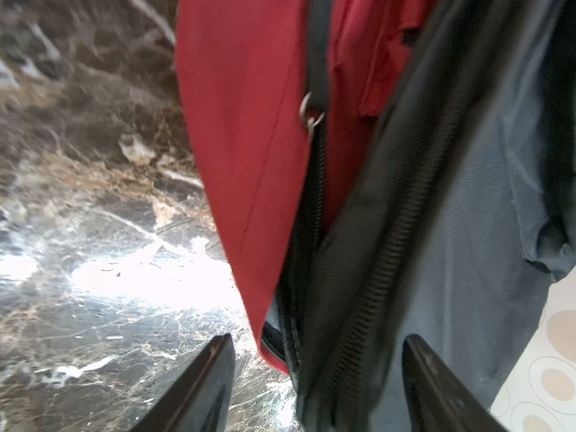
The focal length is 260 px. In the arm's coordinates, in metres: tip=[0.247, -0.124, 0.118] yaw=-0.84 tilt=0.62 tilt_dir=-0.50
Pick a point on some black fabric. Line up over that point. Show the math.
Black fabric: at (562, 140)
Going straight down, the gripper lands at: (230, 240)
Error right in the image: about 0.196 m
Error up in the image: about 0.063 m
Image right, in the arm's axes = (cos(yaw), sin(yaw)) = (cos(-0.84), sin(-0.84)) = (0.667, -0.745)
Image up, in the arm's axes = (-sin(yaw), cos(yaw)) = (0.745, 0.667)
Move = error right * image right + error up * image up = 0.196 * (0.667, -0.745) + 0.063 * (0.745, 0.667) = (0.178, -0.104) m
Goal = tip + move = (0.247, -0.124) + (0.178, -0.104) = (0.425, -0.228) m
Length of the move = sqrt(0.178^2 + (-0.104)^2) = 0.206 m
Lined up to begin with (within 0.02 m)? 0.206 >= 0.02, so no
